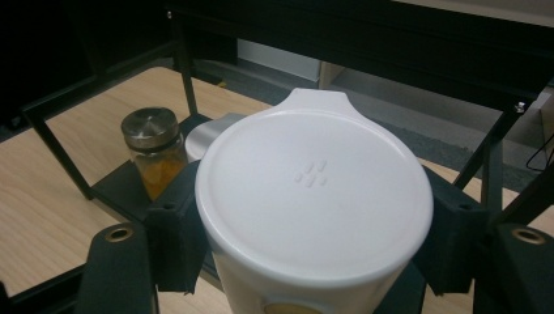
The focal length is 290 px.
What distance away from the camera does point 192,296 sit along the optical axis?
0.312 metres

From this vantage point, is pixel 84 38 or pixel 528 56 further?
pixel 84 38

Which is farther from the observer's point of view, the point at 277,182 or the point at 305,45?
the point at 305,45

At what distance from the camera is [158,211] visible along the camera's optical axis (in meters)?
0.068

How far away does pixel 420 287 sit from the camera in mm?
315

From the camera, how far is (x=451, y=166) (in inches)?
53.93

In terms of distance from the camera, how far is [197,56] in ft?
6.394

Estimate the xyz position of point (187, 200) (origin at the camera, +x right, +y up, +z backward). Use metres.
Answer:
(-0.023, -0.011, -0.073)

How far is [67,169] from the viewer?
35.7 centimetres

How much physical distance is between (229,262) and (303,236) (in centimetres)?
1.8

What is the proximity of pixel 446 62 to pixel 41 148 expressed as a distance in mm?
601

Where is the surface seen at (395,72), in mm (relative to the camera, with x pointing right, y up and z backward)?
(114, 81, -273)

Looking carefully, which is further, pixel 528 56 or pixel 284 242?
pixel 528 56

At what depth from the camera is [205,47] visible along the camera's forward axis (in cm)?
190.2

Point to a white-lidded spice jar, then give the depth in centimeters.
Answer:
[314,196], 6.9 centimeters

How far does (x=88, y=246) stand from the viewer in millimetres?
353

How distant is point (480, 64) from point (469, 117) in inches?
68.53

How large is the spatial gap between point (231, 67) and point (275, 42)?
5.990 ft
